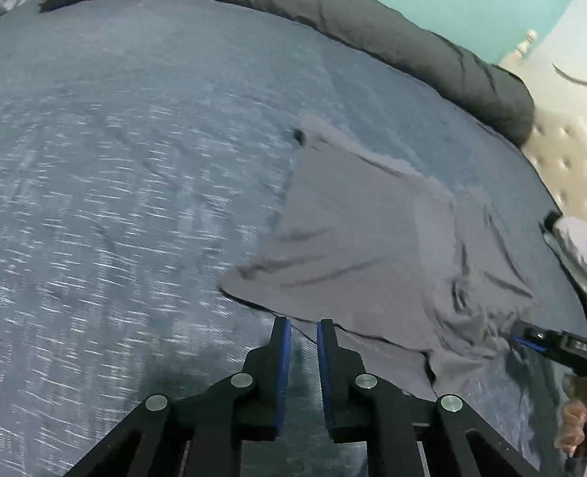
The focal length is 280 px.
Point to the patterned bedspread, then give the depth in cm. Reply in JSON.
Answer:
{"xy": [97, 195], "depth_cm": 14.7}

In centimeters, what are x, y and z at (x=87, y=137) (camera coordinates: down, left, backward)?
(-8.0, 16.1, -16.5)

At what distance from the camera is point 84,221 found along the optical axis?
0.446 feet

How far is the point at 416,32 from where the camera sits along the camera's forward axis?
0.65 m

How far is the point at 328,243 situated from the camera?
204 millimetres

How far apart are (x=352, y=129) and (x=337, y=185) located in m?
0.12

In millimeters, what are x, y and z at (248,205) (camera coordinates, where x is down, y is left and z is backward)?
(-23, 32, -193)

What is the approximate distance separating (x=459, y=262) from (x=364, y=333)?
0.16 m

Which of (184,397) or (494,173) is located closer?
(184,397)

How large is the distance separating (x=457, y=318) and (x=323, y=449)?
17.3cm

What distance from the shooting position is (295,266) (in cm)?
18.3

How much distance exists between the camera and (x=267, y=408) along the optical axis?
6.8cm

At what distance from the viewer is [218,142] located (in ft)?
0.71

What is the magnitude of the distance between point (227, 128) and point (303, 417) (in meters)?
0.23

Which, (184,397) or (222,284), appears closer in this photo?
(184,397)

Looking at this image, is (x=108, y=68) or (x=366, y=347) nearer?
(x=366, y=347)

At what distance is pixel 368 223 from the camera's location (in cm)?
23.2

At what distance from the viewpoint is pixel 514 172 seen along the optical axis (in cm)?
66.9
